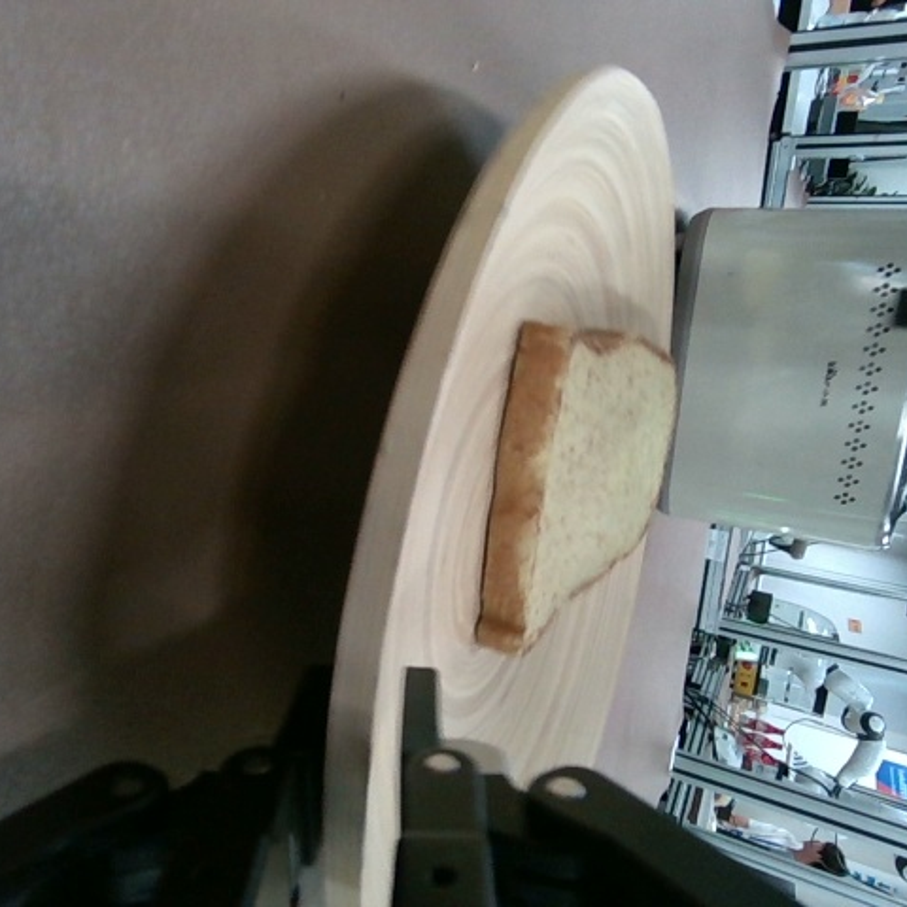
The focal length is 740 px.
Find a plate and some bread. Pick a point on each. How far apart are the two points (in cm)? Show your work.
Plate: at (562, 284), depth: about 23.4 cm
Bread: at (590, 475), depth: about 24.3 cm
Gap across the image: about 6.2 cm
Depth gap = 24.3 - 23.4 = 0.9 cm
Straight-line distance = sqrt(gap across the image^2 + depth gap^2) = sqrt(6.2^2 + 0.9^2) = 6.3 cm
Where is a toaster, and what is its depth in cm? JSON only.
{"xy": [798, 378], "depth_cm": 47.4}
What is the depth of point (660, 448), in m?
0.32
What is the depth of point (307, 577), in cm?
19.3
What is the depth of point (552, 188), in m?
0.20
